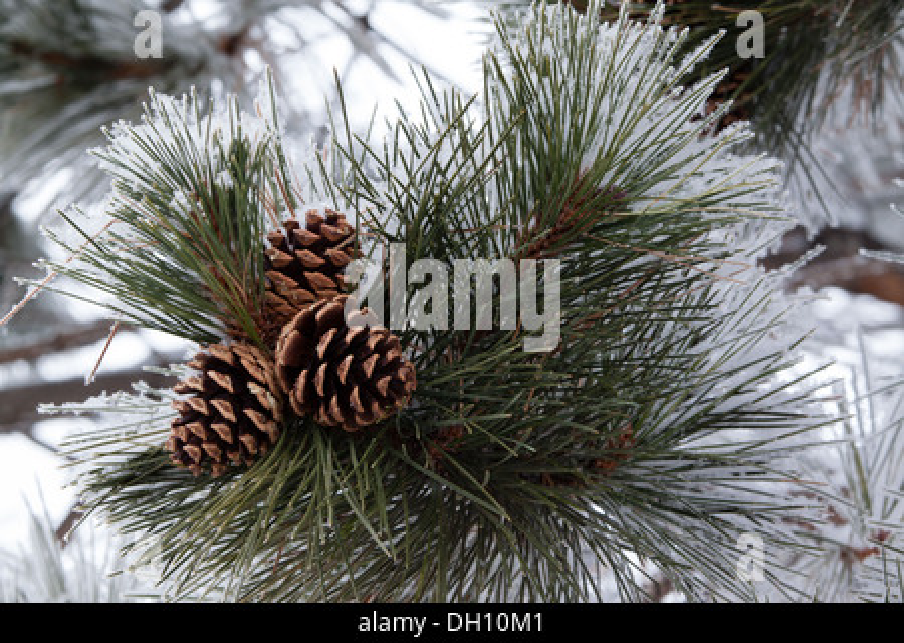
- the cluster of pine cones located at (294, 360) to the pine cone located at (342, 366) straight line: 0.03 m
- the pine cone located at (342, 366) breadth: 0.07 m
- the cluster of pine cones real-world length: 0.15 m
- depth of the pine cone located at (342, 366): 0.73 m
